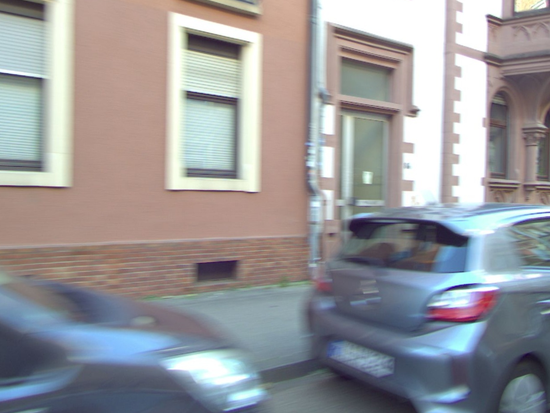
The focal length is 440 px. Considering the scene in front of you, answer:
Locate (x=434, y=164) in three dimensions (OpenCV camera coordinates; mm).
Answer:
(3168, -814, 9043)

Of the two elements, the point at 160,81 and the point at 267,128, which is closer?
the point at 160,81

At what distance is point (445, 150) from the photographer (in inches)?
354

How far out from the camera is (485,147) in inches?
431

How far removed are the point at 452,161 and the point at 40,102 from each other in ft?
24.6

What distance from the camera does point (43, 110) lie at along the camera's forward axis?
497 cm

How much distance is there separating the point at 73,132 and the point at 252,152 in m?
2.49

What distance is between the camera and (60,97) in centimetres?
496

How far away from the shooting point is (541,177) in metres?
11.6

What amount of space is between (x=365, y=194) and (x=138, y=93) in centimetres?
513

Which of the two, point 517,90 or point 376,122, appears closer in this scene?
point 376,122

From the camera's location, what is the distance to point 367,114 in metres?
8.20

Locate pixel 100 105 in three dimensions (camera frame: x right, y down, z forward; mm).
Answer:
(-2145, -1193, 5269)

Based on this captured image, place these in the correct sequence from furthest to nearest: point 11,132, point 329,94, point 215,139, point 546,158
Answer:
1. point 546,158
2. point 329,94
3. point 215,139
4. point 11,132

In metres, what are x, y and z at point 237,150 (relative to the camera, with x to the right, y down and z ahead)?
(-0.56, -0.81, 6.58)

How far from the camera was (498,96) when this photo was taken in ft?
34.0

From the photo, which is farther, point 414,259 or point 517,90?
point 517,90

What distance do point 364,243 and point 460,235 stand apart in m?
1.08

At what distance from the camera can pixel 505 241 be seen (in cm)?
292

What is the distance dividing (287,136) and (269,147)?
366mm

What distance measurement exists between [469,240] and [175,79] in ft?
14.2

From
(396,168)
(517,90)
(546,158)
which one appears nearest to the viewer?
(396,168)

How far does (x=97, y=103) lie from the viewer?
524 centimetres
